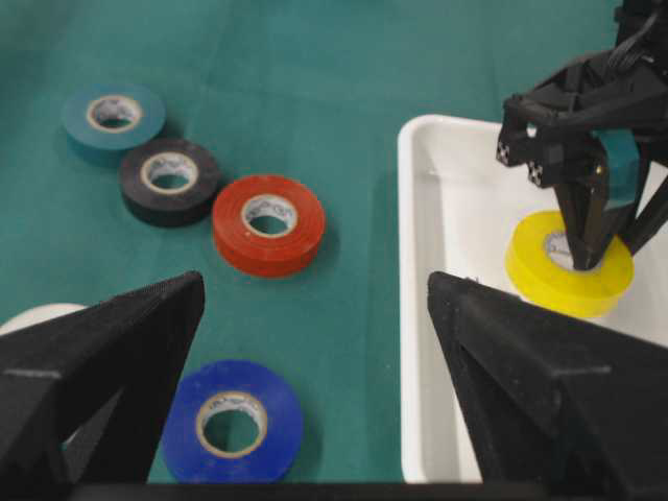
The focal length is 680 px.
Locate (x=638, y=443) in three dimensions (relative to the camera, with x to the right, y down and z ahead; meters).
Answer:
(0.035, 0.021, 0.078)

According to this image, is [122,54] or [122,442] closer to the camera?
[122,442]

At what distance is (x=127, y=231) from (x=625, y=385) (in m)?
0.39

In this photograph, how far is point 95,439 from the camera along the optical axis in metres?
0.12

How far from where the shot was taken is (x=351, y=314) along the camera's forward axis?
0.42m

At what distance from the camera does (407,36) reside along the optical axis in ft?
1.98

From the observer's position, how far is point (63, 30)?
53.6 centimetres

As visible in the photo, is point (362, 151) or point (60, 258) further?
point (362, 151)

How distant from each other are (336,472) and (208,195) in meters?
0.19

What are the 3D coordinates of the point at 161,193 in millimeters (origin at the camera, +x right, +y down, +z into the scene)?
(-109, -42, 434)

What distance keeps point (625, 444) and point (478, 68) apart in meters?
0.55

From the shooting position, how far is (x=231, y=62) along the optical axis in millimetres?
545

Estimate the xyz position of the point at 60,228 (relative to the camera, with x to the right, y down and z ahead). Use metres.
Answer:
(-0.171, -0.020, 0.428)

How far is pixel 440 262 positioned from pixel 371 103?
15.8 cm

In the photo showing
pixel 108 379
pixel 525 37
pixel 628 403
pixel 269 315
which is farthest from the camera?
pixel 525 37

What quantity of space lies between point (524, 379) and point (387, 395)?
0.30 metres

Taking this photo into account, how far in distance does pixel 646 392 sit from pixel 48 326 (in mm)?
87

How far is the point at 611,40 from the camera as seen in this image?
0.65 m

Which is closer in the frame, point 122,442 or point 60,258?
point 122,442

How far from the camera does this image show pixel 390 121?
0.53 metres

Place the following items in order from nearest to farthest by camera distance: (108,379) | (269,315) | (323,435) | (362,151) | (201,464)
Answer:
(108,379)
(201,464)
(323,435)
(269,315)
(362,151)

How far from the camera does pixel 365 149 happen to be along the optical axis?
0.51 metres

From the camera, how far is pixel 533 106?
0.36 metres
